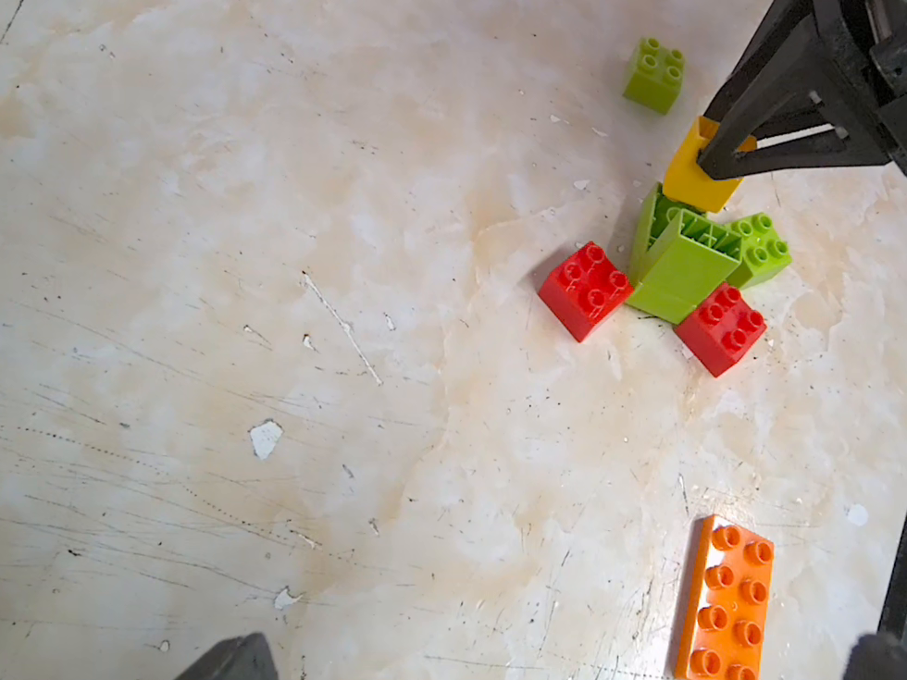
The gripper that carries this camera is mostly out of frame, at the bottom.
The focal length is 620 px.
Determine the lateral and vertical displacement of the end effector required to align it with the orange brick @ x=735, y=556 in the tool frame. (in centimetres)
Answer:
right 8.1 and down 11.6
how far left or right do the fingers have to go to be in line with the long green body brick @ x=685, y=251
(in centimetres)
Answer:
right 6.2
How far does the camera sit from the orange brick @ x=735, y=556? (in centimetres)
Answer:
26.7
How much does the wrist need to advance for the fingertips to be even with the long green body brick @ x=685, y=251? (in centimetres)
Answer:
20.0
